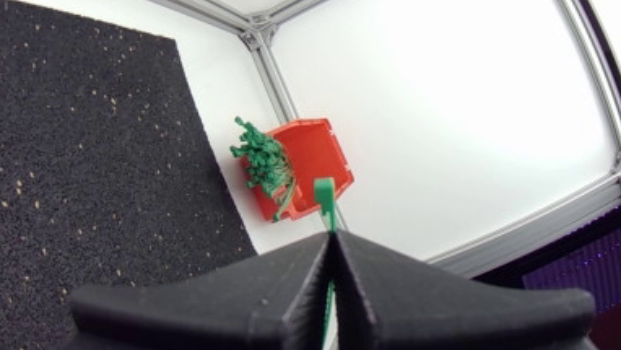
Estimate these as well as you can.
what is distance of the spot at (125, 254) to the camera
Roughly 0.317 meters.
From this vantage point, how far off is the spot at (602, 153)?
Roughly 0.697 meters.
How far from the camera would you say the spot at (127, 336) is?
Roughly 0.041 meters.
